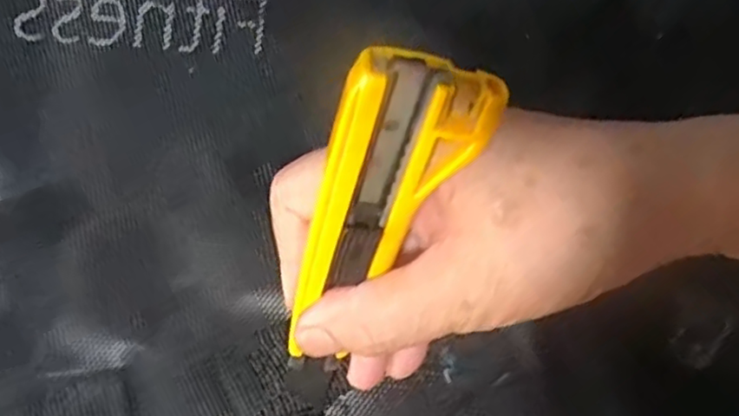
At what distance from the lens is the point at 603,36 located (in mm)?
312

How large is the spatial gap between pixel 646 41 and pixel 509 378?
169 mm

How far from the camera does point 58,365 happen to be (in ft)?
0.89

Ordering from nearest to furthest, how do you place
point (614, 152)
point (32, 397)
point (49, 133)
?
point (614, 152) → point (32, 397) → point (49, 133)

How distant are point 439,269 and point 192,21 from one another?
18.2cm

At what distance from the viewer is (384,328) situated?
0.20 m

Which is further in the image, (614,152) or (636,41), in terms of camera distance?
(636,41)

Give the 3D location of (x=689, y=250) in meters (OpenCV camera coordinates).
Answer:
(0.096, 0.013, 0.197)

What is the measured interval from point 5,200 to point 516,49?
243mm

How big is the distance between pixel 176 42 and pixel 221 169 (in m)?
0.06

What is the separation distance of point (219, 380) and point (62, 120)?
0.455 feet

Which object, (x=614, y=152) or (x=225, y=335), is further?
(x=225, y=335)

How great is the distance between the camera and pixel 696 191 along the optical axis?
19.2 centimetres

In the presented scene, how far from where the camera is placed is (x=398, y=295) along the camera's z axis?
201mm

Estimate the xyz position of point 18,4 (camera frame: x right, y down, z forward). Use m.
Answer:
(-0.161, -0.093, 0.301)

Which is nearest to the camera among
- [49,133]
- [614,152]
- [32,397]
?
[614,152]

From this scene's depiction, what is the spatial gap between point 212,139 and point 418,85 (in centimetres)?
15.3

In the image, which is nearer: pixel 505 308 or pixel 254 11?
pixel 505 308

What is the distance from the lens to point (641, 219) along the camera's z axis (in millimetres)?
193

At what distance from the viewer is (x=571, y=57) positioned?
314mm

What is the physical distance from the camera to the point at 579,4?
316 mm

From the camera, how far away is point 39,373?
0.27 meters

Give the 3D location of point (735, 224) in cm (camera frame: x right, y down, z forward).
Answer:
(10.8, 0.5, 19.4)
